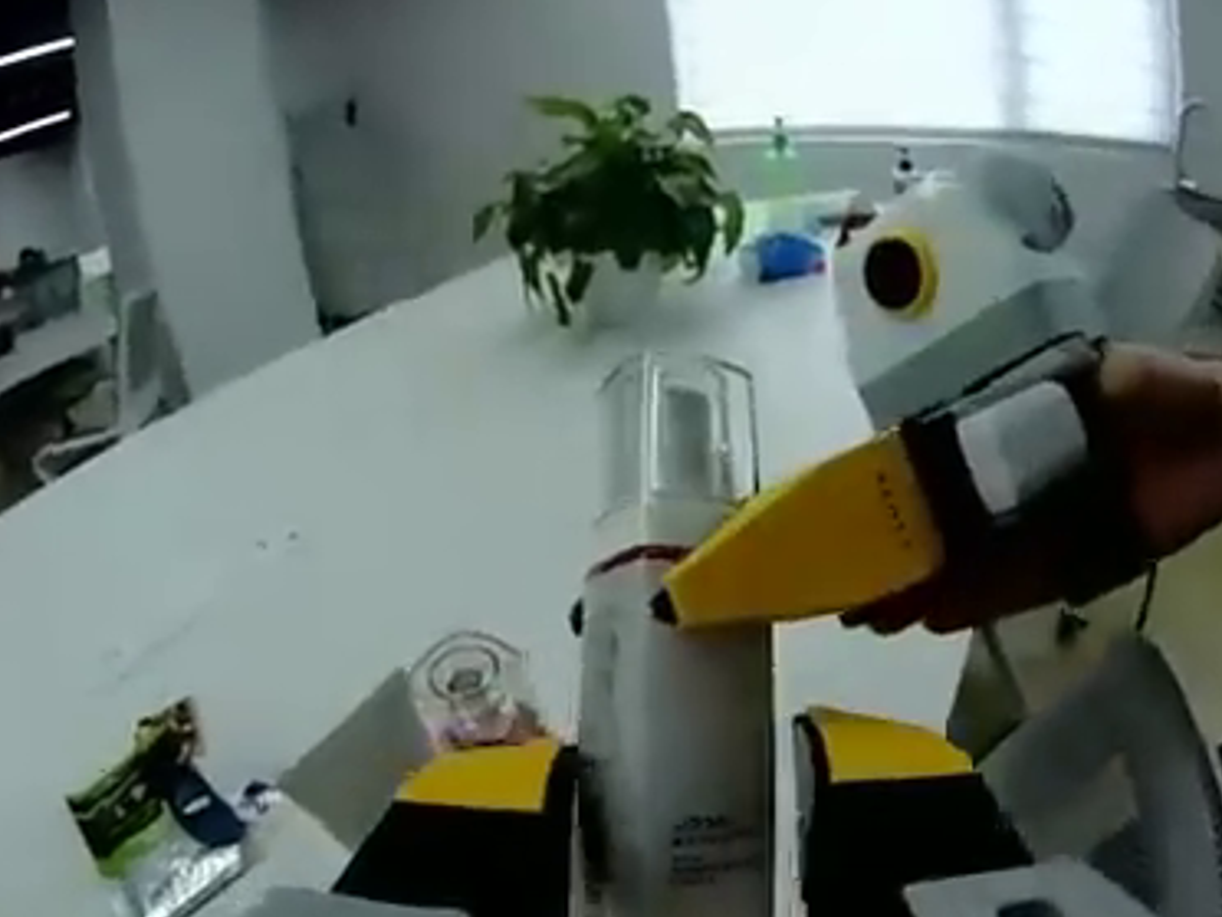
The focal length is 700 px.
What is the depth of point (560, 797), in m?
0.088
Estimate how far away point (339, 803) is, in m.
0.183
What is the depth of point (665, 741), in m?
0.096
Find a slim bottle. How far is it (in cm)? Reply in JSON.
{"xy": [678, 701], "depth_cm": 10.0}
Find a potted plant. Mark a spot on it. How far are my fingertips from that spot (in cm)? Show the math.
Where the fingertips would meet: pixel (632, 674), depth ≈ 12.4 cm
Potted plant: pixel (625, 208), depth ≈ 92.9 cm
Ahead = object depth − fingertip depth = 92.9 − 12.4 = 80.5 cm
Right of the fingertips ≈ -2.5 cm
Down from the fingertips ≈ -31.9 cm
Total distance = √(ahead² + right² + down²) = √(80.5² + (-2.5)² + (-31.9)²) = 86.6 cm
